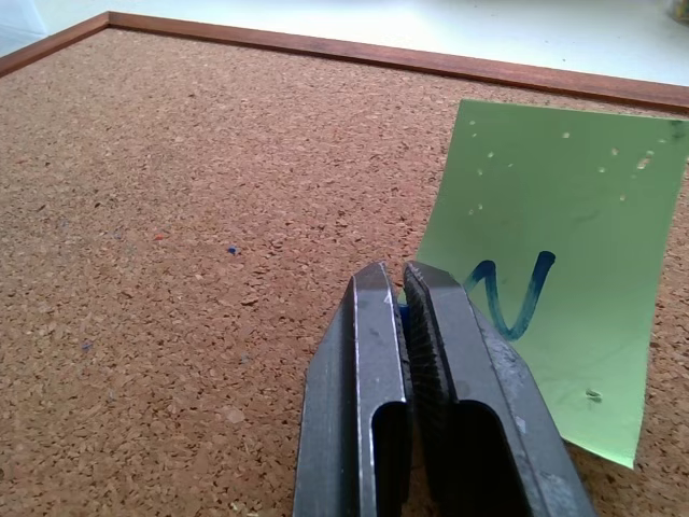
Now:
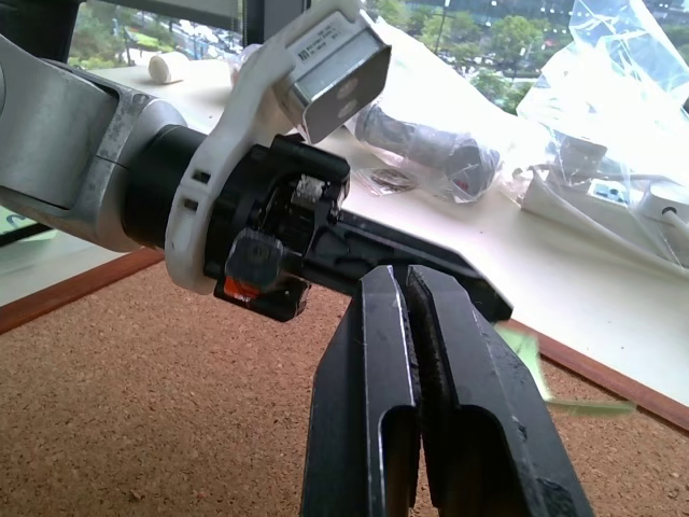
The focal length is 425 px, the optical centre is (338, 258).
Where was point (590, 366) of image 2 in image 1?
[511, 71]
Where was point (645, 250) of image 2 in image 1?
out of view
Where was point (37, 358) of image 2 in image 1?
out of view
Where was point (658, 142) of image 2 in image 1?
out of view
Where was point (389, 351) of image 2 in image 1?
on the gripper
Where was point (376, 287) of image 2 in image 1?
on the gripper
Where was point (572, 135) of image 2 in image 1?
out of view
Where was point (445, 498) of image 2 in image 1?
on the gripper
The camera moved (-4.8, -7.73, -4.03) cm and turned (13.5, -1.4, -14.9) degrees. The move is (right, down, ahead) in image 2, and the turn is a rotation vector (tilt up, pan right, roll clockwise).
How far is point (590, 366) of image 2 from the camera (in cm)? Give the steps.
In image 1: (511, 71)
Lens distortion: small
With the camera's turn undone = (511, 71) rotated by (-13.5, 1.4, 14.9) degrees = (540, 227)
Shift in y = 227 - 366 = -139 px
Pixels from centre = 227 - 258 = -31 px
Depth = (focal length * move down - pixels from centre * move ahead) / shift = (425 * (-7.73) - (-31) * (-4.03)) / (-139) = (-3285.25 - 124.93) / (-139) = -3410.18 / (-139) = 24.5 cm
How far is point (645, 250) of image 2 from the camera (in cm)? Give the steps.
In image 1: out of view, so can't triangulate
Depth: about 36.9 cm
